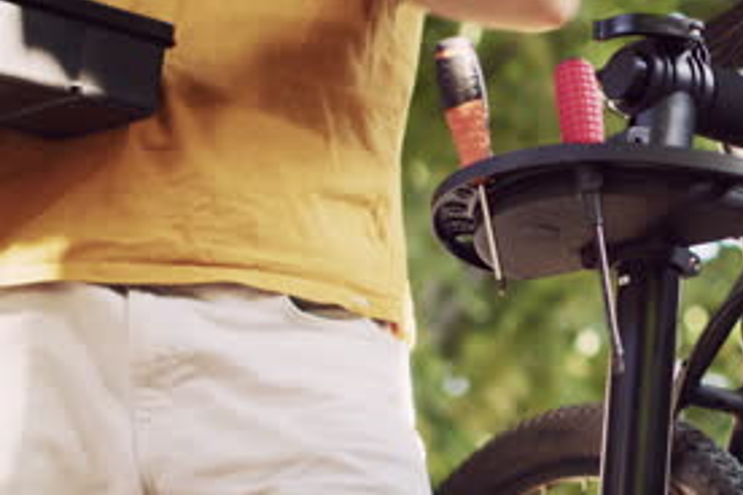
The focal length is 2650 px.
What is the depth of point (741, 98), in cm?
180.1
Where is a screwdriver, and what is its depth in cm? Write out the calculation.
Pixel: (469, 122)
Opposite edges: (450, 39), (502, 291)
Apparent size = √((502 - 450)² + (291 - 39)²) = 257 px
True size ≈ 19.0 cm
Distance from the camera = focal length × true size / apparent size = 2650 × 19.0 / 257 = 195.9 cm
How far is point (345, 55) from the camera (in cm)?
179.4
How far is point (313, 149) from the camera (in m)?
1.77
